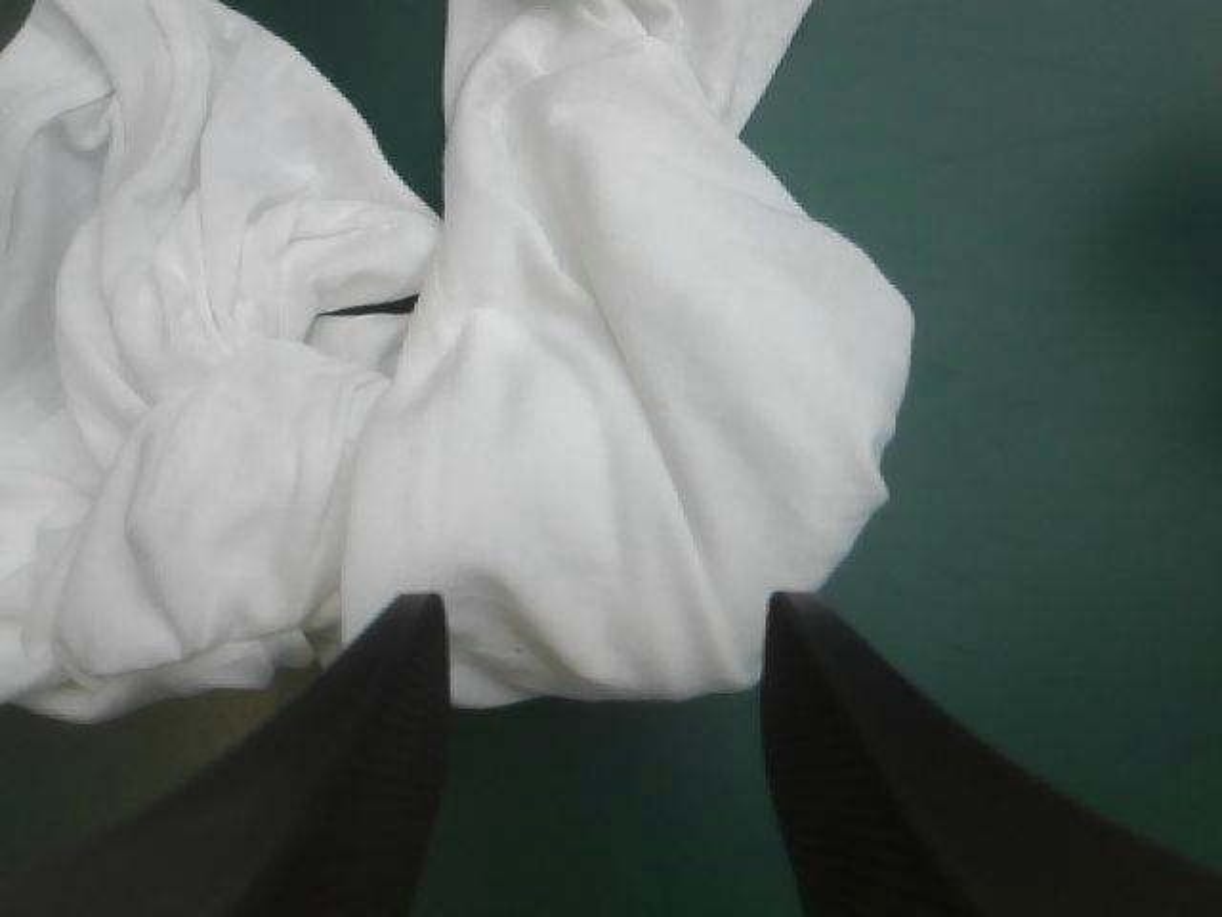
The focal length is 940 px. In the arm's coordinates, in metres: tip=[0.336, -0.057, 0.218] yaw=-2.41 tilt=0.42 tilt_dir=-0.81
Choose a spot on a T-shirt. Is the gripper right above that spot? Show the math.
T-shirt: pixel (573, 423)
Where the gripper would land: (616, 578)
Offset right in the picture ≈ -0.008 m
Offset up in the picture ≈ 0.034 m
Picture right, in the arm's axes = (cos(yaw), sin(yaw)) = (cos(-2.41), sin(-2.41)) = (-0.744, -0.668)
Picture up, in the arm's axes = (-sin(yaw), cos(yaw)) = (0.668, -0.744)
Move = offset right × picture right + offset up × picture up = -0.008 × (-0.744, -0.668) + 0.034 × (0.668, -0.744) = (0.029, -0.020) m
Target = tip + move = (0.336, -0.057) + (0.029, -0.020) = (0.365, -0.077) m
Distance to move = √(0.029² + (-0.020)²) = 0.035 m
Lined up (within 0.02 m)? 0.035 ≥ 0.02, so no
